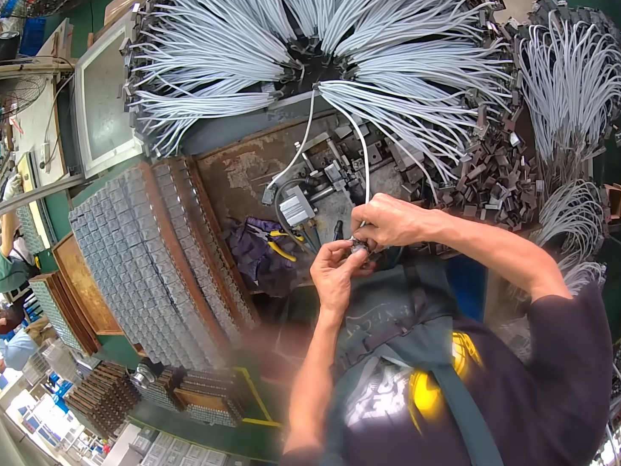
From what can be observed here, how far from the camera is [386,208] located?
1.164 ft

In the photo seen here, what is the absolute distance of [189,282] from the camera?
0.50 metres

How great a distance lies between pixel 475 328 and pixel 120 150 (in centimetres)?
99.8

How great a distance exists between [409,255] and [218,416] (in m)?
2.08

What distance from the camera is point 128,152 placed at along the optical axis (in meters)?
0.63

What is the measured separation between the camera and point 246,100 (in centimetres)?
47.5

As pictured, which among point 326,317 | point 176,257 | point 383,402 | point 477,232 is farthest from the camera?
point 176,257

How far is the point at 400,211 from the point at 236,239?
415 millimetres

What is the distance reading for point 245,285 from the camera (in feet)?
2.28

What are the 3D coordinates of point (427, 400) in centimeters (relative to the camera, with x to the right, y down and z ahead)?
(12.3, 17.2, 21.1)

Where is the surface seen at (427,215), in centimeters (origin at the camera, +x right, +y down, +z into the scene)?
(16.6, -2.4, 34.4)

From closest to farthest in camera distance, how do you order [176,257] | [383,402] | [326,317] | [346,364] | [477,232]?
[383,402] < [477,232] < [346,364] < [326,317] < [176,257]

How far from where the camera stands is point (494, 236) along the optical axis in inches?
11.64

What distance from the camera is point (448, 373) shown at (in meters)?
0.23

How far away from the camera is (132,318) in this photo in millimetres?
534

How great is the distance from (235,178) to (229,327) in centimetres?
36.2

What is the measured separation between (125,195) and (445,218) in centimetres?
56.6

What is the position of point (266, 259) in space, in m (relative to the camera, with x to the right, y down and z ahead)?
(-0.111, 0.067, 0.654)

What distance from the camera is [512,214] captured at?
0.50 metres

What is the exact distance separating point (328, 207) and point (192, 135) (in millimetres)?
402

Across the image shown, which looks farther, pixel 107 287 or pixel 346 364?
pixel 107 287

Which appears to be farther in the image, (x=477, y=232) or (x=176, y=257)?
(x=176, y=257)

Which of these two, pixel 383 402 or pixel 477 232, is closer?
pixel 383 402
